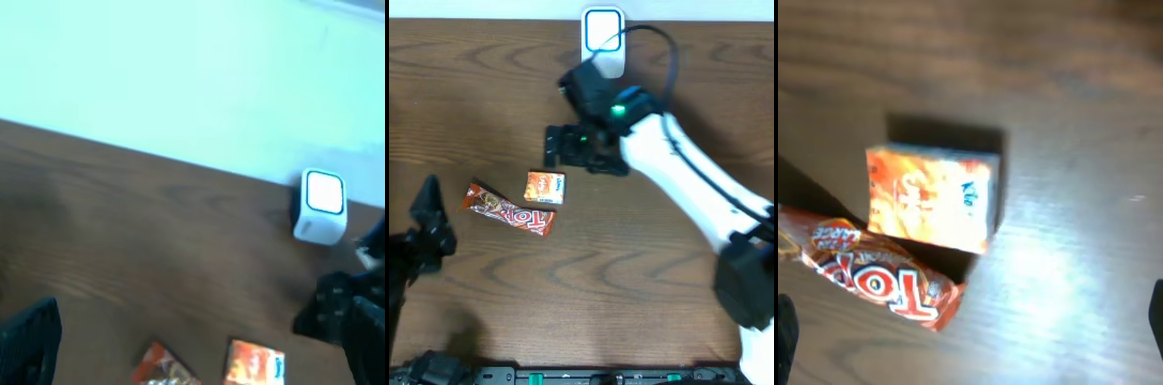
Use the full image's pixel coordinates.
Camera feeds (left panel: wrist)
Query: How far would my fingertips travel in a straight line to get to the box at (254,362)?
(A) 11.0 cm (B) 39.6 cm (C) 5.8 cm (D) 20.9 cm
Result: (B)
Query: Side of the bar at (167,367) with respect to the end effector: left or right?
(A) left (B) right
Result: (A)
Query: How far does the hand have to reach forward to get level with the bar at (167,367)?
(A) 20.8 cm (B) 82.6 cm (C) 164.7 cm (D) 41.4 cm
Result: (A)
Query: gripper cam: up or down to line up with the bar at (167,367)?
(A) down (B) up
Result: (A)
